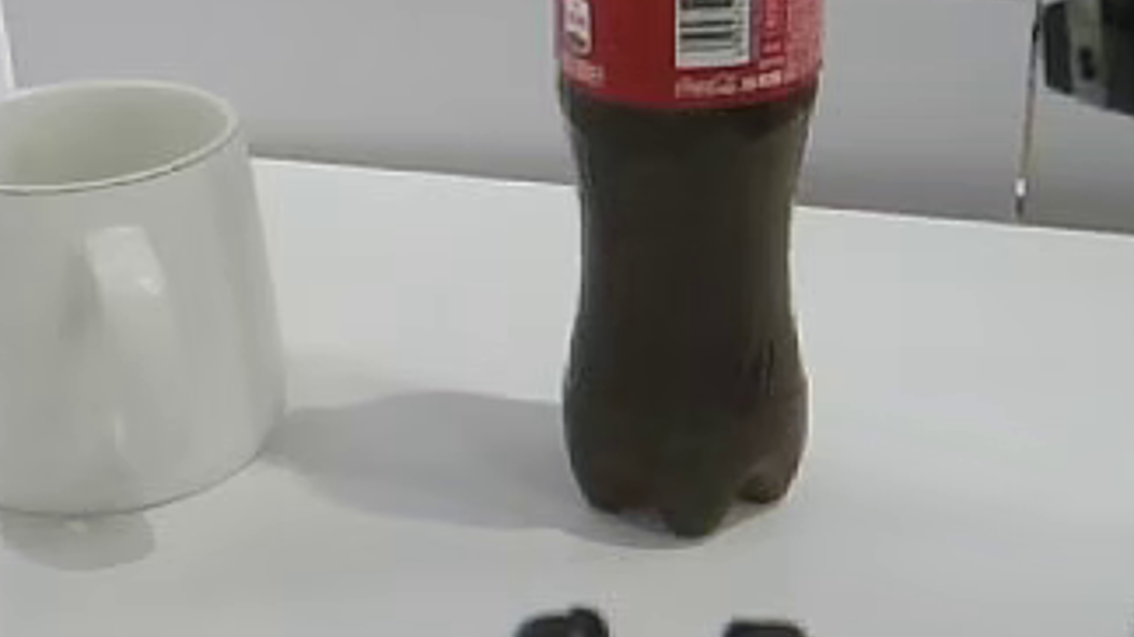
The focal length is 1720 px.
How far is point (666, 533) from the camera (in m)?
0.432
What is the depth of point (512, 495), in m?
0.450
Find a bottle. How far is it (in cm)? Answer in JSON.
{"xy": [684, 8], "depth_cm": 37.8}
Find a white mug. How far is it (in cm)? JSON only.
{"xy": [103, 355], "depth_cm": 41.5}
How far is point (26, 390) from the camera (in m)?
0.421
